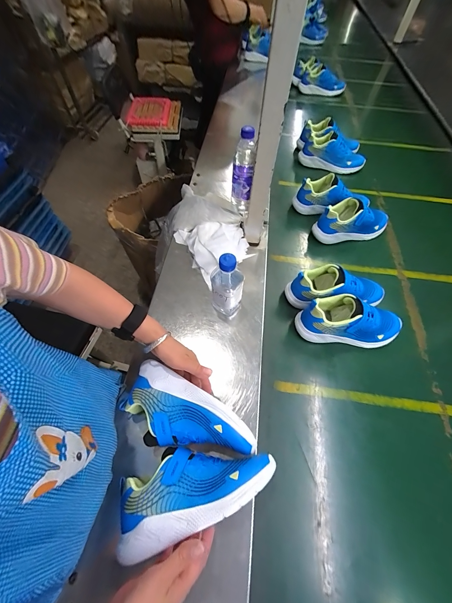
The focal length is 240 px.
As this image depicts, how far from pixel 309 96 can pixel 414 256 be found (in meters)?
0.932

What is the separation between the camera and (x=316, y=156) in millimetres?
879

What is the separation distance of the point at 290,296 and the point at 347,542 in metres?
0.449

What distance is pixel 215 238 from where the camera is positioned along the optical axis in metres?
0.629

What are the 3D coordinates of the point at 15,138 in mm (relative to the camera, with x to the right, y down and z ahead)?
(-1235, -960, 1441)

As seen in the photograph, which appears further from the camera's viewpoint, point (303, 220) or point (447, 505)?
point (303, 220)

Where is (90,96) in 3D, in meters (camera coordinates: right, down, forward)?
(-1.147, -1.726, 2.066)

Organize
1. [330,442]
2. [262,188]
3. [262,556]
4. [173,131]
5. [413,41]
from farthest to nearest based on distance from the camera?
1. [413,41]
2. [173,131]
3. [262,188]
4. [330,442]
5. [262,556]

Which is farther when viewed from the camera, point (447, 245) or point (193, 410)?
point (447, 245)

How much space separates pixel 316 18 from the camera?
1499 mm

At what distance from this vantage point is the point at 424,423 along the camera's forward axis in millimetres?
482

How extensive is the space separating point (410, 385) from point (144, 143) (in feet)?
5.721

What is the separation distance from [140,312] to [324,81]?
4.638 feet

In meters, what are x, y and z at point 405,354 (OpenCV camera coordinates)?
(0.405, 0.119, 0.552)

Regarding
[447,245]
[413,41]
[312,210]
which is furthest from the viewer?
[413,41]

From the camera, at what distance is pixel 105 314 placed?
1.187ft

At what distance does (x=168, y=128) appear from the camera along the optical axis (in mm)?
1380

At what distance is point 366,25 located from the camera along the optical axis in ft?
5.180

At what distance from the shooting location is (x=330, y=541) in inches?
15.51

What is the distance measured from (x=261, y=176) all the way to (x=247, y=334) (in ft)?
1.096

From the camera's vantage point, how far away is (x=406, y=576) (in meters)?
0.373

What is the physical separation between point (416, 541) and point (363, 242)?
67.0cm

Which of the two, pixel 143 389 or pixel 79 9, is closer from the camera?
pixel 143 389
